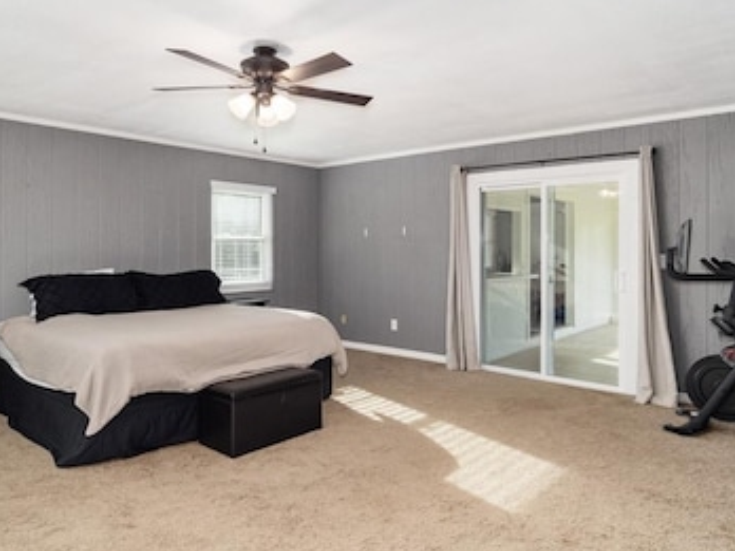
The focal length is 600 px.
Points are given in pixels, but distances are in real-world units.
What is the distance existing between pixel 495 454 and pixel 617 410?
1.55 metres

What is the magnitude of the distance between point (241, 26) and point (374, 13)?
2.23ft

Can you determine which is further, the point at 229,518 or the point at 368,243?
the point at 368,243

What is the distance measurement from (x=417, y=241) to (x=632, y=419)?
3.04 meters

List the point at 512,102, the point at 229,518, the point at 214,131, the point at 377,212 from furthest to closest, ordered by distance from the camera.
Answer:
the point at 377,212 → the point at 214,131 → the point at 512,102 → the point at 229,518

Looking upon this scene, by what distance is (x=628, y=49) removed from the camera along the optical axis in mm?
3451

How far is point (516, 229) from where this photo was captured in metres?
6.16

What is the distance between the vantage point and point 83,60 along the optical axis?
356 centimetres

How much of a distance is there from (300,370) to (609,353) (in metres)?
3.57

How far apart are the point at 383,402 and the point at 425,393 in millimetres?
478

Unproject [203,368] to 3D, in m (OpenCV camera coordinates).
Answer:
(-1.08, 0.60, 3.90)

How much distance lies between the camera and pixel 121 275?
17.4ft

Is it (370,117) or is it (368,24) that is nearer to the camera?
(368,24)

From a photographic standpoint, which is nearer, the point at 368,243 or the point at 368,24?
the point at 368,24

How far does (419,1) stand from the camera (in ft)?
9.04

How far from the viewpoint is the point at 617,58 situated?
3599mm

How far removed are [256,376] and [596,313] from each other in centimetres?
361

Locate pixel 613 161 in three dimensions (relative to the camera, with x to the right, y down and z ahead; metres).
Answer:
(2.16, -1.01, 5.32)

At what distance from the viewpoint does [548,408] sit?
15.9 feet

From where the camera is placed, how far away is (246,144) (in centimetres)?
636

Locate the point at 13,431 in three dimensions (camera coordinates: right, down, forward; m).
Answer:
(-2.48, 1.09, 4.15)

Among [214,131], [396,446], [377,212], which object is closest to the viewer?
[396,446]

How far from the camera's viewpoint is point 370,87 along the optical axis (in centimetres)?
417
